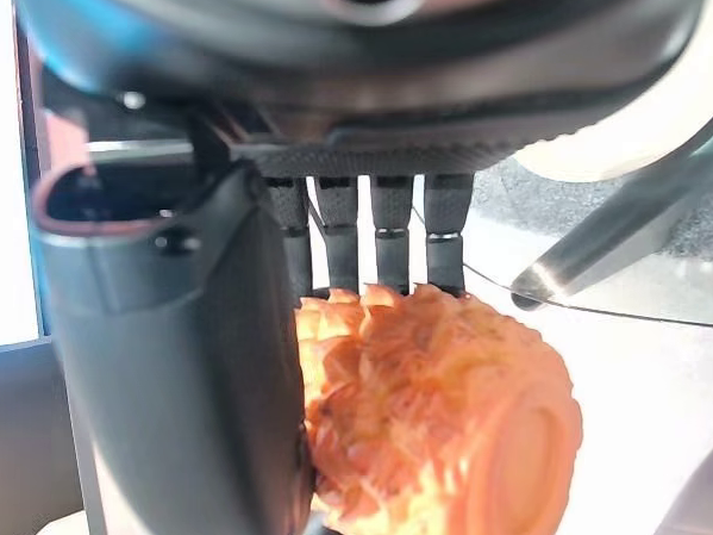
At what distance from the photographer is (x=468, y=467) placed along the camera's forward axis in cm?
7.4

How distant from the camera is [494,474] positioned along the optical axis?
0.077 meters

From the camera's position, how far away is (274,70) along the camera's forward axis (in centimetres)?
4.4

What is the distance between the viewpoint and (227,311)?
0.047 metres

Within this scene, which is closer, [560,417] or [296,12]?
[296,12]

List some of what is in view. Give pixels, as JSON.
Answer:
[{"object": "pineapple", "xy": [439, 421]}]

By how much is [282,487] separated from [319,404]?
2.5cm

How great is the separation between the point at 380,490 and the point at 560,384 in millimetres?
55

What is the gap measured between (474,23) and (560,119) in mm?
23

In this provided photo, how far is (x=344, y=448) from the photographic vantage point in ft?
0.255

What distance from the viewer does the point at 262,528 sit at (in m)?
0.059

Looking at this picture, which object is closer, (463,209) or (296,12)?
(296,12)

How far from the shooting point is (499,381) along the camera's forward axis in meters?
0.084

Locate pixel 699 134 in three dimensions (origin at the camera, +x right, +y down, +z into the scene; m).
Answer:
(0.229, -0.089, 0.242)

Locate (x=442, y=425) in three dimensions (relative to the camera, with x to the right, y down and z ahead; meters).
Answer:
(0.018, 0.034, 0.077)

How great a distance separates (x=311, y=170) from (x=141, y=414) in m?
0.071

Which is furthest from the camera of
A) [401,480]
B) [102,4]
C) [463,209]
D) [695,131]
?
[695,131]

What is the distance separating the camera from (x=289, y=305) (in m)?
0.061
